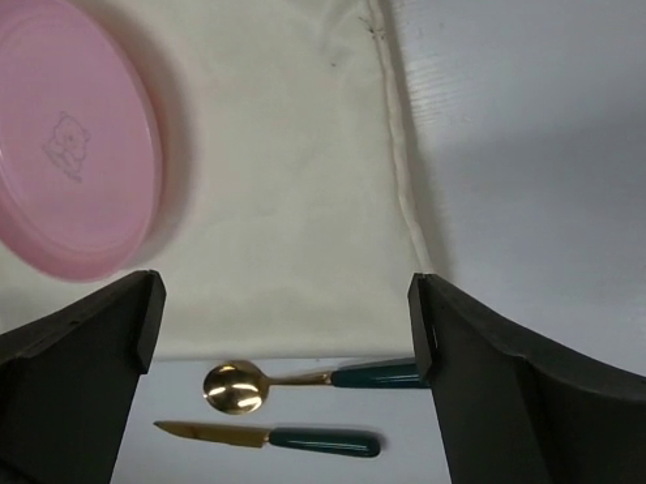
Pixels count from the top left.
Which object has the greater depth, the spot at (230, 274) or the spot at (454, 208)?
Probably the spot at (230, 274).
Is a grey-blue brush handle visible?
No.
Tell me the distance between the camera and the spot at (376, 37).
24.8 cm, roughly.
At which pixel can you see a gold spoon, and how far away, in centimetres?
(268, 384), 35.6 cm
